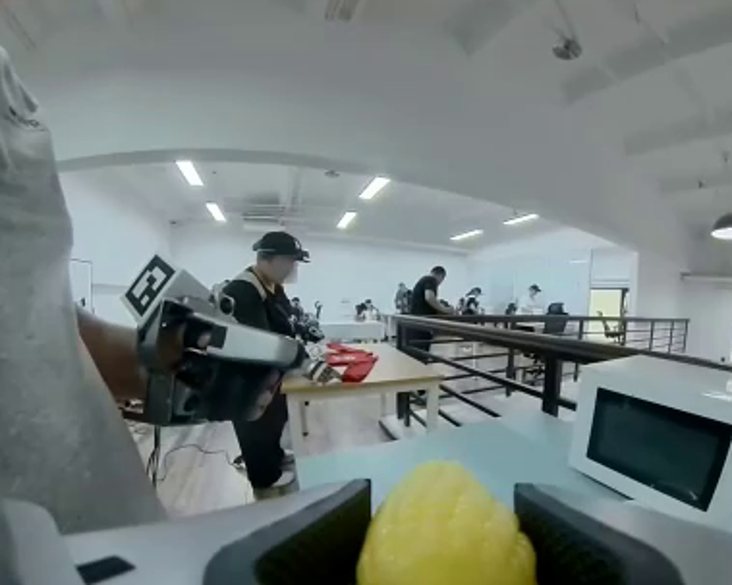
Roughly how far is point (665, 197) from point (526, 182) in the actual scene (meters)? Number only. 3.42
Camera distance of point (665, 197) (meters)? Number only. 3.23
Estimate how far from the lens point (700, 201) is. Use meters. Number only. 2.78
What's the distance to point (605, 350) from the camera position (meters)? Number only. 0.69
What distance separates point (646, 161) from the camera (meters)? Number only. 2.83
